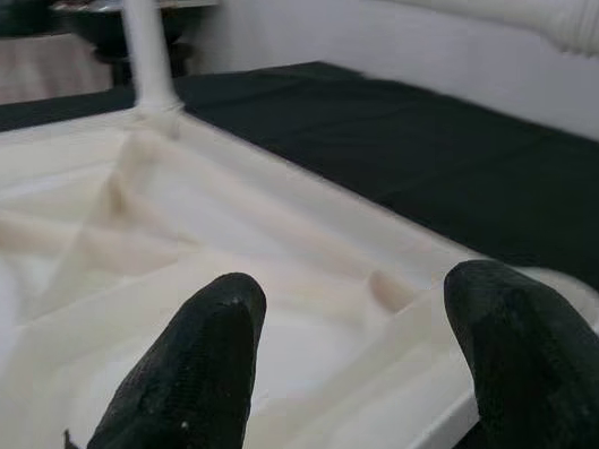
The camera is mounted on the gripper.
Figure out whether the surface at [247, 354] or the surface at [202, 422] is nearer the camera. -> surface at [202, 422]
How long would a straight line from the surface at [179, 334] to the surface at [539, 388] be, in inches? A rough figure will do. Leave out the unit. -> 2
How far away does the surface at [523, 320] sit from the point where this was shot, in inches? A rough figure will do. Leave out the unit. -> 3
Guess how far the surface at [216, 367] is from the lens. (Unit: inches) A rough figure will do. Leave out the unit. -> 3
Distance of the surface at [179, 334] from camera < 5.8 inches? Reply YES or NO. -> YES
